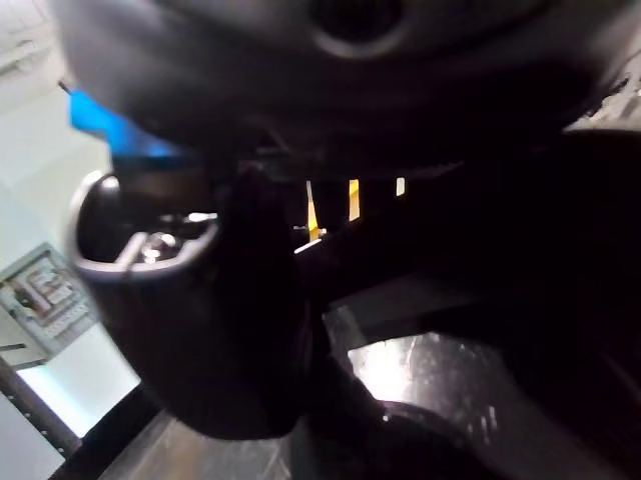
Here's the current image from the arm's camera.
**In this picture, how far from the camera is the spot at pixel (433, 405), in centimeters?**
The camera is 7.5 centimeters from the spot at pixel (433, 405).

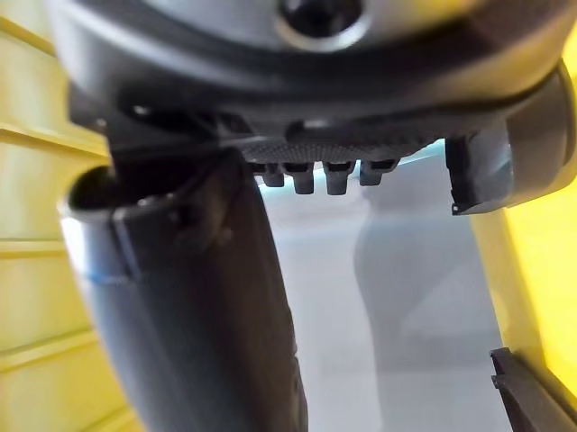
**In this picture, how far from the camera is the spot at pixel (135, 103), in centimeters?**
The camera is 6.6 centimeters from the spot at pixel (135, 103).

